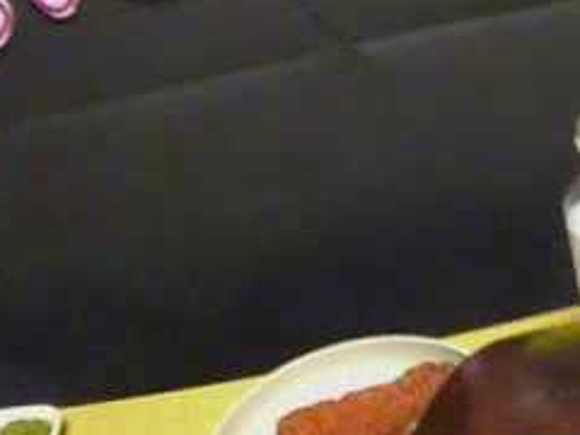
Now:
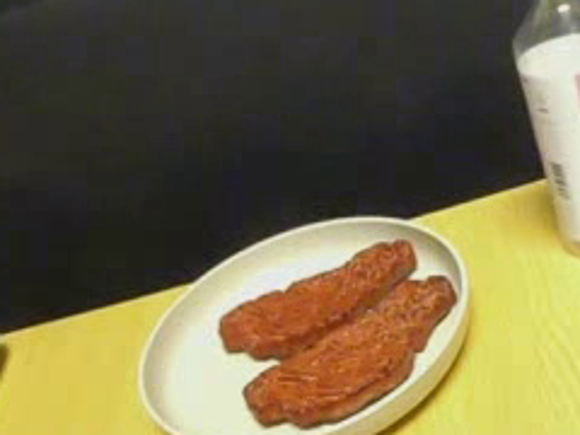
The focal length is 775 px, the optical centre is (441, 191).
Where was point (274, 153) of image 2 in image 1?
[329, 256]
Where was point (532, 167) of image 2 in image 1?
[570, 301]
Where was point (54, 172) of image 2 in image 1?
[118, 260]
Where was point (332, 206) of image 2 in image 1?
[381, 318]
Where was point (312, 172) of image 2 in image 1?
[362, 282]
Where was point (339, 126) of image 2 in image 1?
[392, 235]
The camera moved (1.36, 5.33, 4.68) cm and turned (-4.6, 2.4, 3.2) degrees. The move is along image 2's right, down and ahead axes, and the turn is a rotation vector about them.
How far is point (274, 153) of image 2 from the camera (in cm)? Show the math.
In image 1: (329, 256)
Lens distortion: too large to triangulate
Depth ≈ 63.9 cm
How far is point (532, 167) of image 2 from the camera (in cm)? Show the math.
In image 1: (570, 301)
Lens distortion: too large to triangulate
Depth ≈ 69.4 cm
